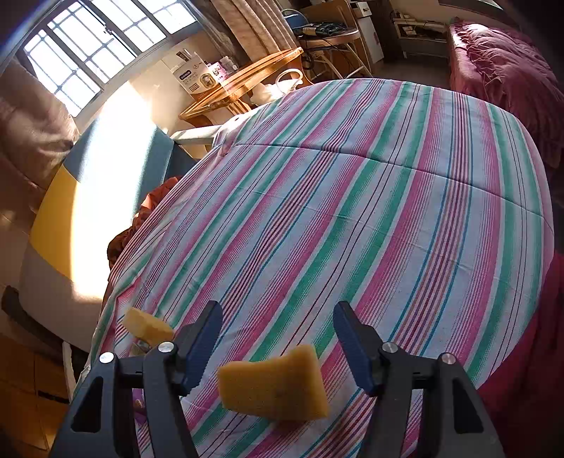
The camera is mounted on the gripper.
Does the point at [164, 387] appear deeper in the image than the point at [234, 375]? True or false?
False
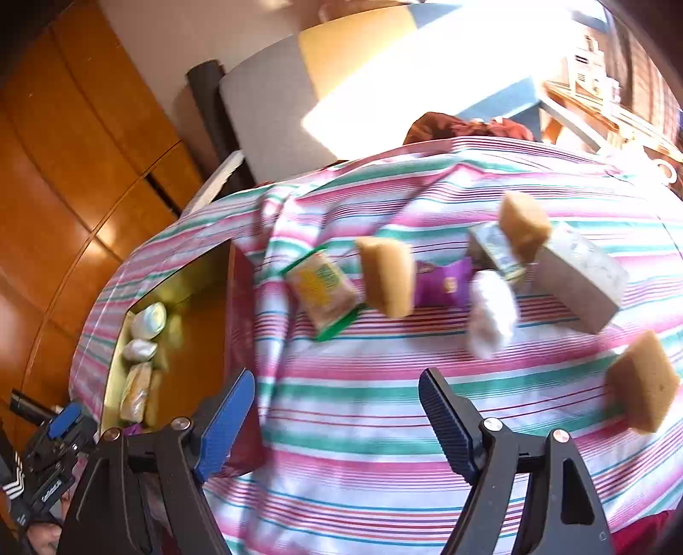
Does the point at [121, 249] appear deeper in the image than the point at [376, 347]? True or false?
True
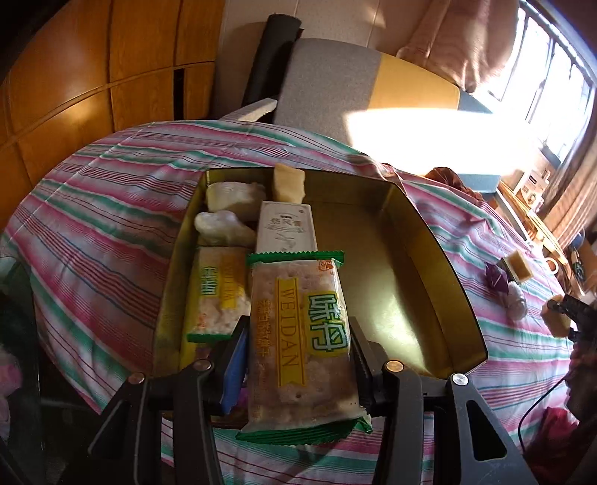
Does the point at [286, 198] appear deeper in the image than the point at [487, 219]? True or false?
False
